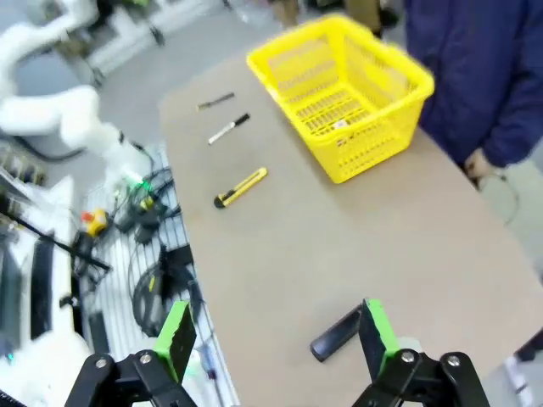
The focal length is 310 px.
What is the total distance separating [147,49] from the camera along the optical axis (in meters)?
3.45

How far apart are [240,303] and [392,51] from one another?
597mm

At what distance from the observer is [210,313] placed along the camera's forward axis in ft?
2.08

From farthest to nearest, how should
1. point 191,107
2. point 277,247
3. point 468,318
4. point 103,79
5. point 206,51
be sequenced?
point 103,79 > point 206,51 > point 191,107 > point 277,247 > point 468,318

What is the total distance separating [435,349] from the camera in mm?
419

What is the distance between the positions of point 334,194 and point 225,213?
26.7 cm

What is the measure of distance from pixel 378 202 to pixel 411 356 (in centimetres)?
53.1

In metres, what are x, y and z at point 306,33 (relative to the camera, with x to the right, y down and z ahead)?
(0.100, -0.414, 0.626)

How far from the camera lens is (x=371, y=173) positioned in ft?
2.02

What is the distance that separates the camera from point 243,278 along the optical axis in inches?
25.29

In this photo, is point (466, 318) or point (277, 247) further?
point (277, 247)

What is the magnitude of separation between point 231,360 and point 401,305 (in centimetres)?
34.2

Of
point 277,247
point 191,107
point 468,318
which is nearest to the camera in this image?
point 468,318

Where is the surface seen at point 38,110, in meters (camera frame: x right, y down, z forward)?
(-0.663, -0.303, 0.709)

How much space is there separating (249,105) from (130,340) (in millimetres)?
739

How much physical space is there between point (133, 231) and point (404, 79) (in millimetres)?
794

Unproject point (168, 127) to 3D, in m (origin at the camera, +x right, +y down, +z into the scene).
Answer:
(-0.327, -0.296, 1.008)

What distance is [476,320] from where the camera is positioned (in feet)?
1.33

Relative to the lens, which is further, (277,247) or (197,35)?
(197,35)

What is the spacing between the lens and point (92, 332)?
2.458 ft

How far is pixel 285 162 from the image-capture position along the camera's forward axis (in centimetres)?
73.7

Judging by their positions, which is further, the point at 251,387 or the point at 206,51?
the point at 206,51

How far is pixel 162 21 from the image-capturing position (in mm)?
3221
